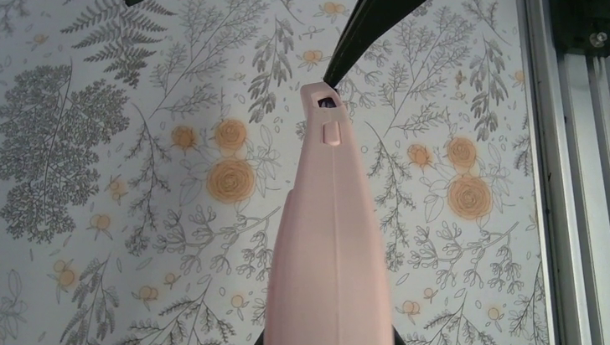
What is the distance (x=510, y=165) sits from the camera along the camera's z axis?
0.315 m

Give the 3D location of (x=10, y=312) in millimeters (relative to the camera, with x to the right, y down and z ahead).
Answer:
(-217, 103, 272)

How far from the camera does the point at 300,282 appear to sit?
0.063m

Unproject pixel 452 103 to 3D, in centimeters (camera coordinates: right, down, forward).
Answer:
(13.7, -6.4, 33.0)

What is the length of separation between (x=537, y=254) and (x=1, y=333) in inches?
16.54

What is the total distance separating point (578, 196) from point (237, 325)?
1.018 ft

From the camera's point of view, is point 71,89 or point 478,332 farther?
point 71,89

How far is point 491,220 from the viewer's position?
30.1 centimetres

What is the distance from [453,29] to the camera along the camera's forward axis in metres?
0.352

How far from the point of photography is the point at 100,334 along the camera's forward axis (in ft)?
0.883

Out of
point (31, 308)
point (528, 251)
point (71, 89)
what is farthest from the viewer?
point (71, 89)

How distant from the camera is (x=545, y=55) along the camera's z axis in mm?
346

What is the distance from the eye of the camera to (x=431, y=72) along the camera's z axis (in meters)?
0.338

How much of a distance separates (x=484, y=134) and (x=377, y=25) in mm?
237

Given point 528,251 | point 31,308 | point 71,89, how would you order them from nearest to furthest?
point 31,308 < point 528,251 < point 71,89

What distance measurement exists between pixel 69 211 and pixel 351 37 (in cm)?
27.1

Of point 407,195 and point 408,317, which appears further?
point 407,195

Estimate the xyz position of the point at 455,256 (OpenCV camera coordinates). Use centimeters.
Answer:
(12.4, 7.0, 29.2)

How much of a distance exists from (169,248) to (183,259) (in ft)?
0.045

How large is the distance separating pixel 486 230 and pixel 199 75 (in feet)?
0.931

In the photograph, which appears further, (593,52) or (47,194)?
(593,52)

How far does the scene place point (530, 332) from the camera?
27.6cm

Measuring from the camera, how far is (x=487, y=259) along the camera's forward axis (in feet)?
0.956
